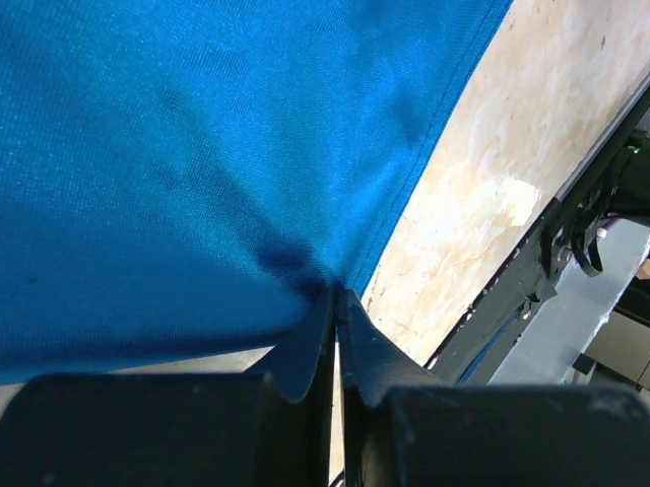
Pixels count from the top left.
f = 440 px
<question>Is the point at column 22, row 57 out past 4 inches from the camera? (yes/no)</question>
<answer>no</answer>
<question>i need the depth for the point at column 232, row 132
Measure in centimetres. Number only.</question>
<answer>10.1</answer>
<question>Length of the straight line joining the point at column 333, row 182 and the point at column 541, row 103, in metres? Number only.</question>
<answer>0.142</answer>
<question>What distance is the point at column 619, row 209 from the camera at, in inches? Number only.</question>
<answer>12.9</answer>
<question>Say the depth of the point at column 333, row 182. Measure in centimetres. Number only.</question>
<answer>13.0</answer>
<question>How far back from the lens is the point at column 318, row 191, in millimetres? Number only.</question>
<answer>127</answer>
